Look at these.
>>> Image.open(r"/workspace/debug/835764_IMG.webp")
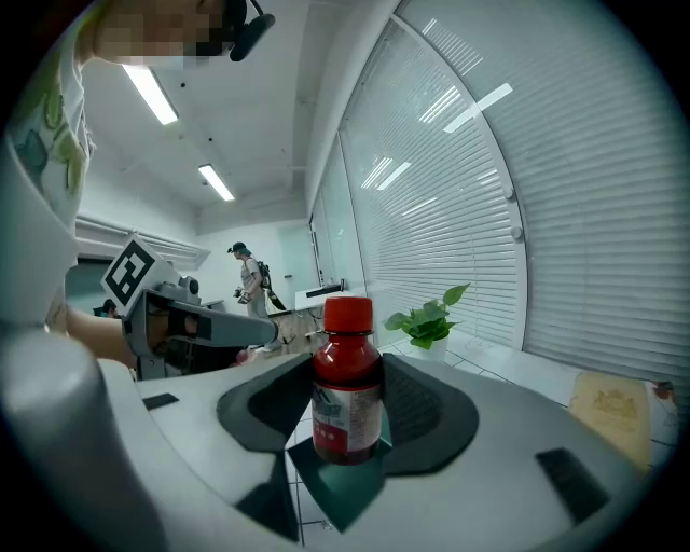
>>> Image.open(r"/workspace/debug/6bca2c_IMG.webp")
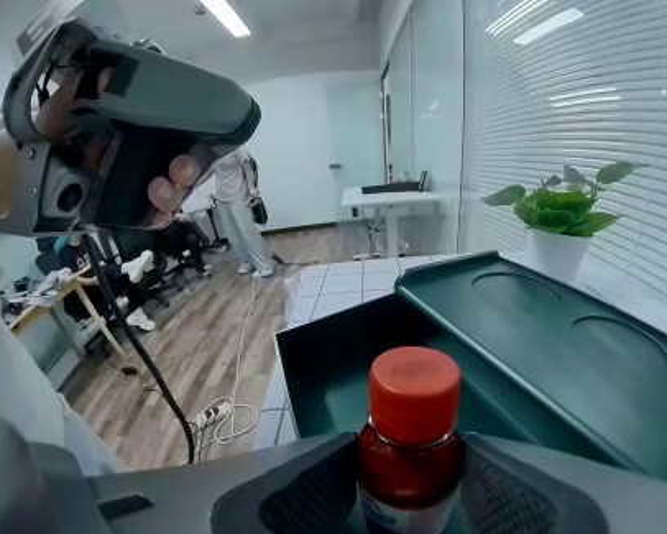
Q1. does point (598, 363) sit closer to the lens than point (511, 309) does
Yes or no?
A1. Yes.

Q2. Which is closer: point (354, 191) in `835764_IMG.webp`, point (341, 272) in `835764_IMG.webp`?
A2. Point (354, 191) in `835764_IMG.webp` is nearer.

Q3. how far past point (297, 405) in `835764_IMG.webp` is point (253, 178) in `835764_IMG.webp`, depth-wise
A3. It's 3.10 m deeper.

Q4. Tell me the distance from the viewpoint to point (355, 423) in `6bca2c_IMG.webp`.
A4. It's 0.16 m away.

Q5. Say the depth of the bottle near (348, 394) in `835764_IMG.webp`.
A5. Approximately 0.08 m.

